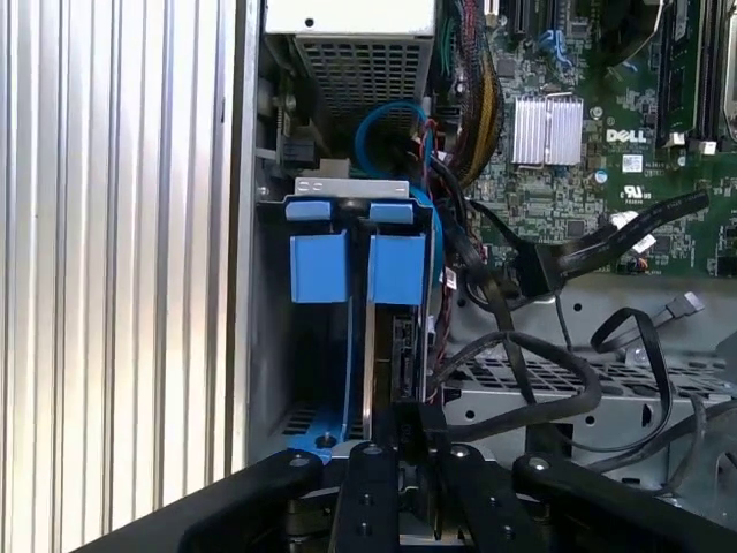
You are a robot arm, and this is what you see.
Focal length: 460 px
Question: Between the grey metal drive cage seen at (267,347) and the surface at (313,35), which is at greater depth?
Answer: grey metal drive cage seen at (267,347)

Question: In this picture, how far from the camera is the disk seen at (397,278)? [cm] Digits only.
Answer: 17.5

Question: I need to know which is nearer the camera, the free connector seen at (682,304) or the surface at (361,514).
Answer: surface at (361,514)

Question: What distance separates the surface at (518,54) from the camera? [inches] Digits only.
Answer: 11.8

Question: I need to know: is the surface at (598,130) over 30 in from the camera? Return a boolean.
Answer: false

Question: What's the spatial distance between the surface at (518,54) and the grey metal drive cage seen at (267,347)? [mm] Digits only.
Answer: 250

